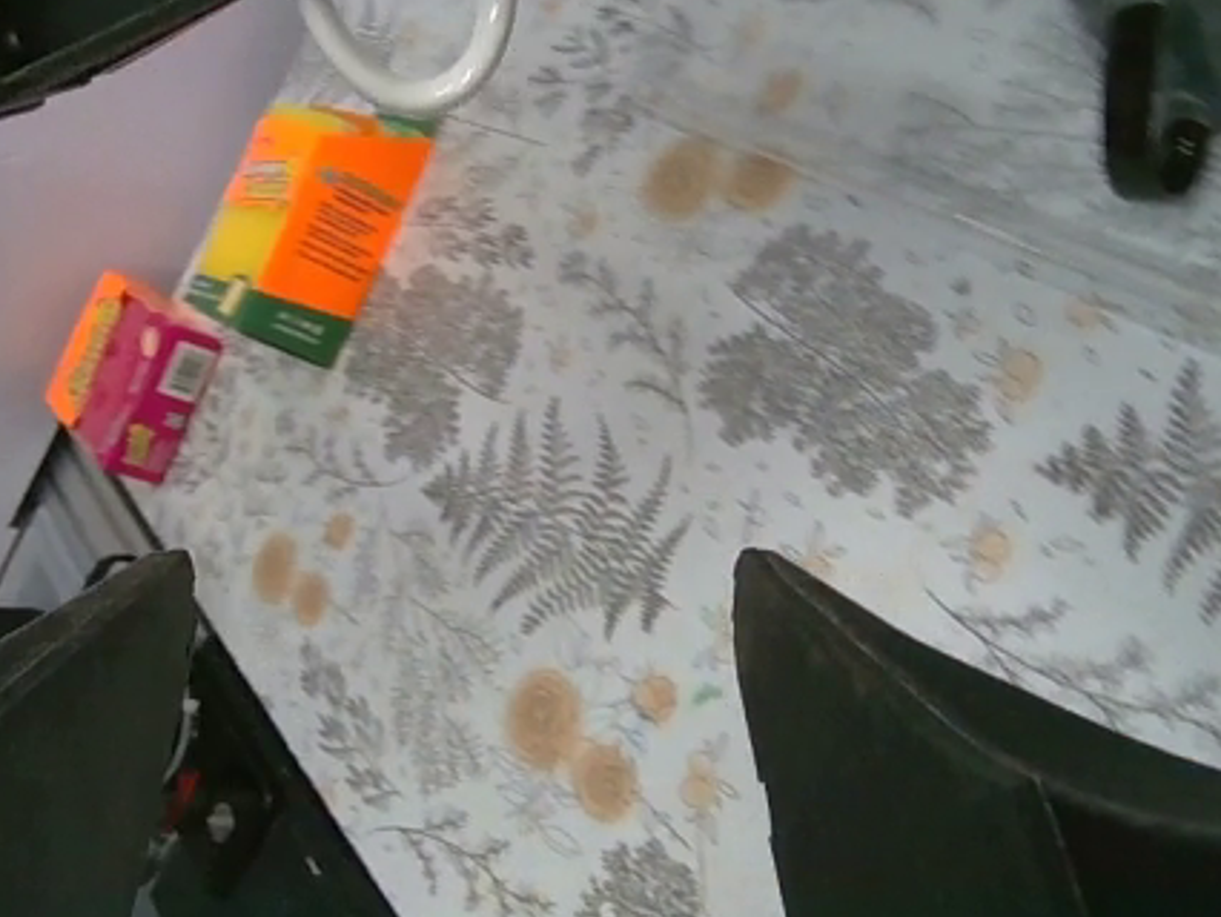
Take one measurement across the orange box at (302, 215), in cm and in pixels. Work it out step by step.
Real size ≈ 9.6 cm
Edges: (230, 184), (385, 252)
Apparent size = √((385 − 230)² + (252 − 184)²) = 169 px
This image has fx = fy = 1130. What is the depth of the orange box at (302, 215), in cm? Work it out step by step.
Depth = focal length × real size / apparent size = 1130 × 9.6 / 169 = 64.2 cm
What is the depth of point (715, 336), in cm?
45.6
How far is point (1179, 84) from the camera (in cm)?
30.7
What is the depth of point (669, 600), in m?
0.44
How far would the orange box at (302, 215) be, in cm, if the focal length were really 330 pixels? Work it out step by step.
Depth = focal length × real size / apparent size = 330 × 9.6 / 169 = 18.7 cm
